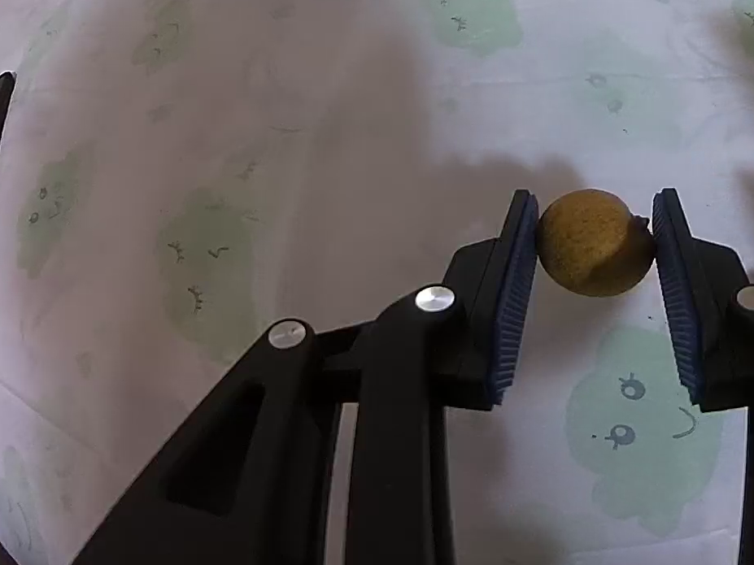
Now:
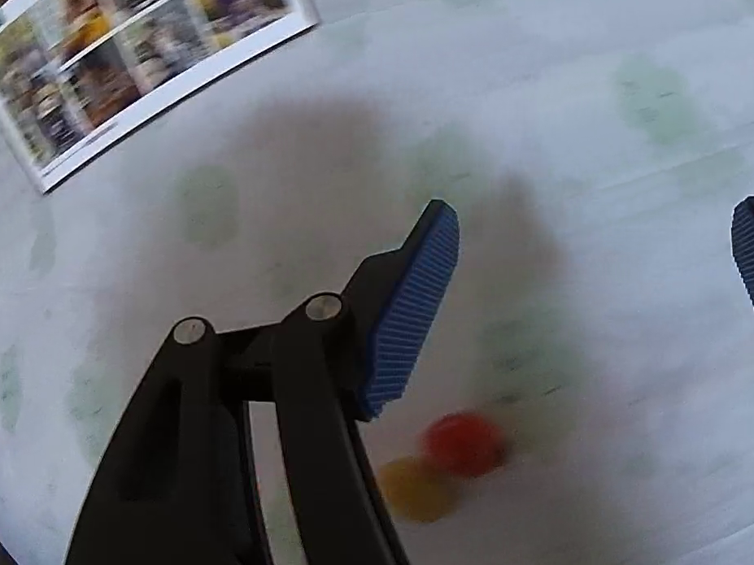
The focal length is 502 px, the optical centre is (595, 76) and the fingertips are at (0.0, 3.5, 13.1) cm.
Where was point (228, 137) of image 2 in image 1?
out of view
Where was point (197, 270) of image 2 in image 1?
[461, 73]
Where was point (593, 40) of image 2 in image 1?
out of view
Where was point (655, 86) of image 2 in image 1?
out of view
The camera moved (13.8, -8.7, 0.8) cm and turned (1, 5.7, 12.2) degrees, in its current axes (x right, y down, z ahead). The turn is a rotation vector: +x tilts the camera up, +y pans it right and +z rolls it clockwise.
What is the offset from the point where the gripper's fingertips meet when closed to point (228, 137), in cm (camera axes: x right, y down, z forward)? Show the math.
In image 1: out of view, so can't triangulate
Estimated depth ≈ 25.6 cm
Right of the camera ≈ -23.5 cm
Down from the camera ≈ 3.9 cm
Offset = (right, down, depth) − fingertips = (-23.5, 3.9, 25.6) − (0.0, 3.5, 13.1) = (-23.5, 0.4, 12.5) cm
If I closed now, would that point be between the fingertips? no
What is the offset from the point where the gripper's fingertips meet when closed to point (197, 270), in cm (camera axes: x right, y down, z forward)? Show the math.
In image 1: (461, 73)
Lens distortion: too large to triangulate
Estimated depth ≈ 19.0 cm
Right of the camera ≈ -21.4 cm
Down from the camera ≈ 10.4 cm
Offset = (right, down, depth) − fingertips = (-21.4, 10.4, 19.0) − (0.0, 3.5, 13.1) = (-21.4, 6.9, 5.9) cm
If I closed now, would that point be between the fingertips? no
